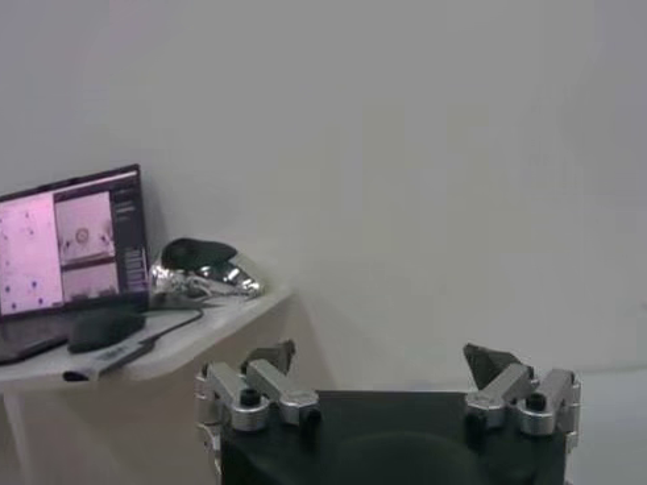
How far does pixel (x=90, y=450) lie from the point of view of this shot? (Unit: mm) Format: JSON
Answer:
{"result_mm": 929}
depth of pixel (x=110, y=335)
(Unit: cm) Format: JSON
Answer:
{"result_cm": 55.4}
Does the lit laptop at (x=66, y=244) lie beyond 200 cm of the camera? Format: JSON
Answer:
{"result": false}
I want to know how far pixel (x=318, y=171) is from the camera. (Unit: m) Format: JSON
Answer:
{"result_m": 0.745}
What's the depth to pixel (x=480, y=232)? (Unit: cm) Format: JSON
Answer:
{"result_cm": 66.2}
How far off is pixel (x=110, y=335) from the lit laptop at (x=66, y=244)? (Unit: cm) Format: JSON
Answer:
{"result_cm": 43.0}
